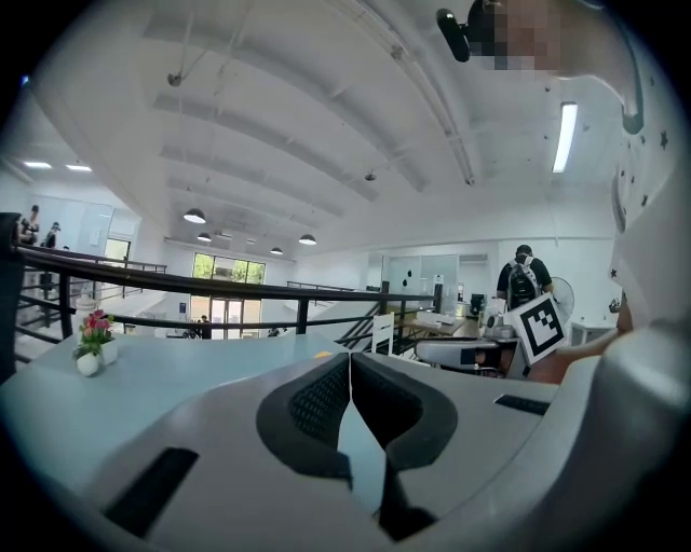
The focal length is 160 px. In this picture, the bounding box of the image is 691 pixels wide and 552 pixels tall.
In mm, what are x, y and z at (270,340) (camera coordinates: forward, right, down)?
(766, -396, 344)

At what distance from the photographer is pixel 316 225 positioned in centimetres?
655.8

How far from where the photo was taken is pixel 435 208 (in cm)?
348.7

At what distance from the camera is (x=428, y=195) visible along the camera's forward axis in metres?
3.623

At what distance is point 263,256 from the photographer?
628.4 cm

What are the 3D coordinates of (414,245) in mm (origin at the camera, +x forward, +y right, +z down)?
(3834, 1652, -712)

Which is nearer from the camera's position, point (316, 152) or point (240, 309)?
point (316, 152)

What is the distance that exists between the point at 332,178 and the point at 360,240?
208.5 cm

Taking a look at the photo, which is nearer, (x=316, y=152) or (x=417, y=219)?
(x=316, y=152)

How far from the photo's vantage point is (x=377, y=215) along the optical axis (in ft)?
15.475

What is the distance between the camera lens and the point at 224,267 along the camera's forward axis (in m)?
5.327

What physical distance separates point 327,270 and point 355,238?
159.8cm

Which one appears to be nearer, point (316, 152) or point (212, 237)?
point (316, 152)

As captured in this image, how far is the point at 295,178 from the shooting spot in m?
3.882

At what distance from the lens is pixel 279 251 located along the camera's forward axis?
6212 mm

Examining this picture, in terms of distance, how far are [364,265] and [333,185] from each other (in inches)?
99.12

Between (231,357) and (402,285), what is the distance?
19.025ft

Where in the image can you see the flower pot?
[91, 344]
